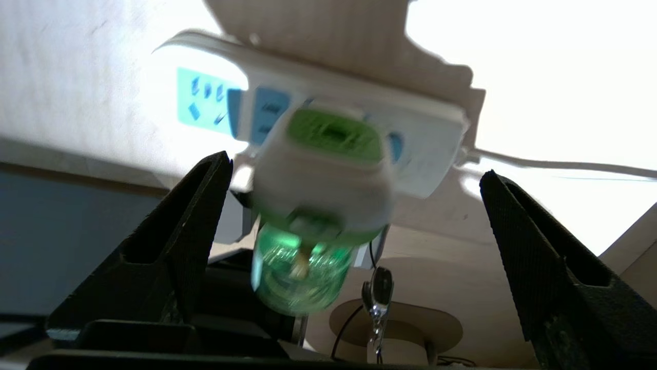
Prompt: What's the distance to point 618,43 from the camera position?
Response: That's 16.4 cm.

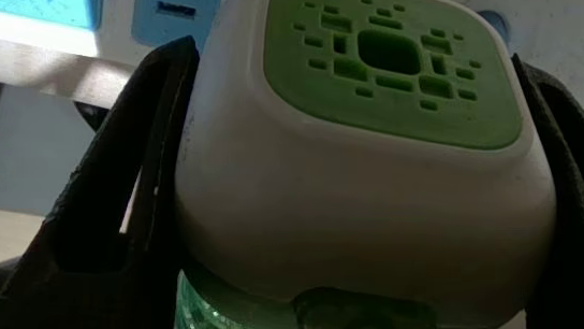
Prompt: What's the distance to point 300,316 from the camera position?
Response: That's 8.5 cm.

